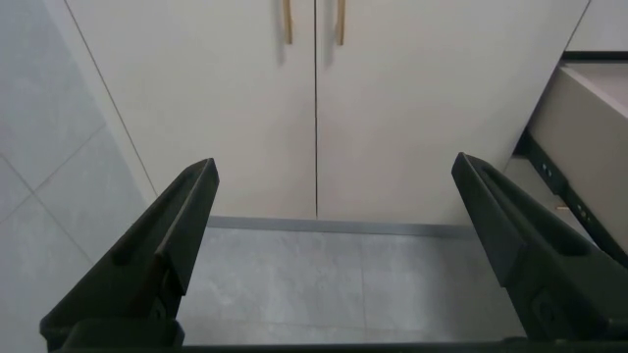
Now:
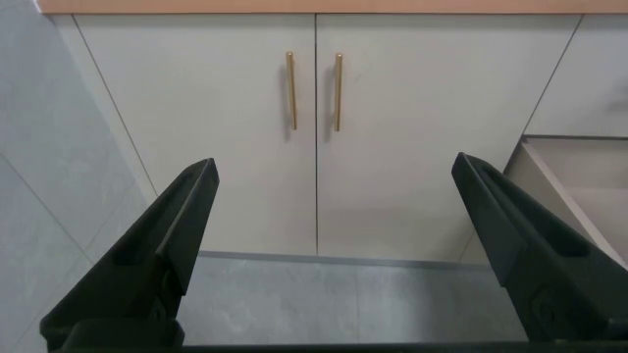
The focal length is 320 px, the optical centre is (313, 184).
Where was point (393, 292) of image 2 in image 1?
[402, 262]
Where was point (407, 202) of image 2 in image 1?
[421, 148]
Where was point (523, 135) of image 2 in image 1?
[563, 54]
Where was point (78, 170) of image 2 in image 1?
[29, 90]
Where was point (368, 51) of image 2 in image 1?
out of view
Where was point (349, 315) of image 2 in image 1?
[353, 286]
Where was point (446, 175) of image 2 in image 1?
[469, 110]
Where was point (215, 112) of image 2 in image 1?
[195, 26]
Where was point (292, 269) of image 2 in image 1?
[289, 237]
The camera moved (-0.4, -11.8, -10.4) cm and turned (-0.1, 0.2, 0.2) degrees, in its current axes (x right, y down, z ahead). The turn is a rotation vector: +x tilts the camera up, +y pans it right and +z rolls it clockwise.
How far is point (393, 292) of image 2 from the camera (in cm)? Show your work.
Same point in image 1: (402, 262)
Lens distortion: small
With the camera's turn undone = (402, 262) rotated by (0.1, -0.2, -0.2) degrees = (401, 261)
Shift in y = 261 - 292 = -31 px
Pixels from centre = 261 - 184 = 77 px
Depth = (focal length · move down - pixels from centre · move ahead) / shift = (320 · (-11.8) - 77 · (-10.4)) / (-31) = (-3776 - (-800.8)) / (-31) = -2975.2 / (-31) = 96.0 cm
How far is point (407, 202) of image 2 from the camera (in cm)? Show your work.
Same point in image 1: (421, 148)
Lens distortion: small
With the camera's turn undone = (421, 148) rotated by (0.1, -0.2, -0.2) degrees = (420, 147)
Shift in y = 147 - 202 = -55 px
Pixels from centre = 147 - 184 = -37 px
Depth = (focal length · move down - pixels from centre · move ahead) / shift = (320 · (-11.8) - (-37) · (-10.4)) / (-55) = (-3776 - 384.8) / (-55) = -4160.8 / (-55) = 75.7 cm
